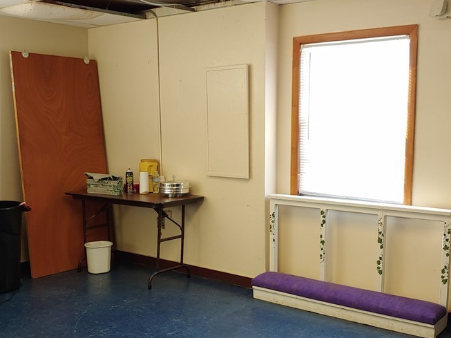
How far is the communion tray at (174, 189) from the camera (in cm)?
463.7
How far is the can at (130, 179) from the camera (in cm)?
478.4
